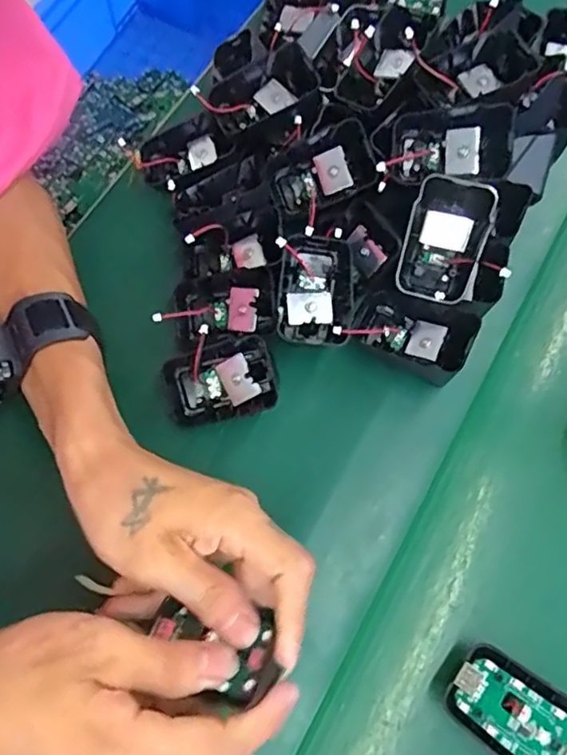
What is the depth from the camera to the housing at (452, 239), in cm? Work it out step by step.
Edges: (464, 179), (432, 302)
True size parallel to the image plane ~ 7.5 cm
Size in pixels = sqrt((464 - 432)**2 + (302 - 179)**2) = 127 px
Focal length ~ 590 px
Distance from the camera = focal length * true size / size in pixels = 590 * 7.5 / 127 = 34.8 cm
